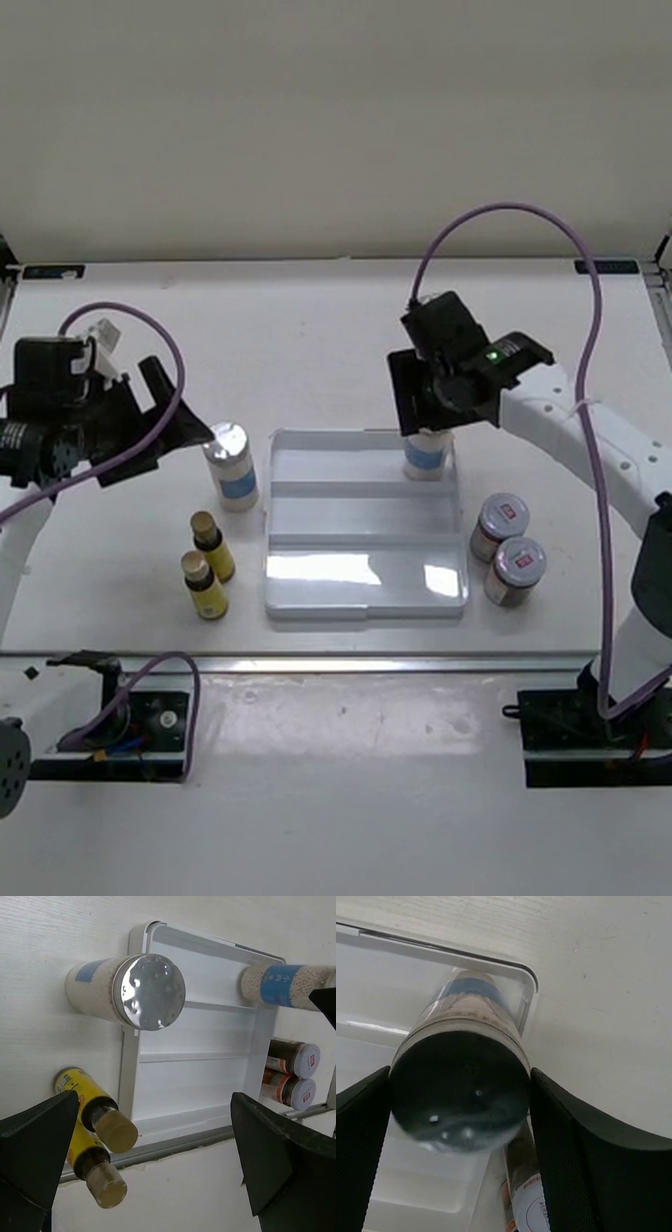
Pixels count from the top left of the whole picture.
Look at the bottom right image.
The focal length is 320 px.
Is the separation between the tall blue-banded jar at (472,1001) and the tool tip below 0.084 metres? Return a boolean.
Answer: True
